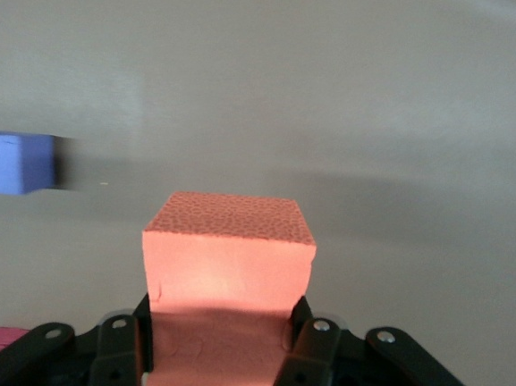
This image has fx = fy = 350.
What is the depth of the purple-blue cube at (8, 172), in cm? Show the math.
Physical span ≈ 5.9 cm
Endpoints: (8, 134), (8, 194)
Span in pixels = 194 - 134 = 60 px
Distance from the camera = focal length * physical span / span in pixels = 350 * 5.9 / 60 = 34.4 cm
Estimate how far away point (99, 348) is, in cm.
10.2
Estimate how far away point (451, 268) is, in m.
0.417
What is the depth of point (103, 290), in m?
0.419
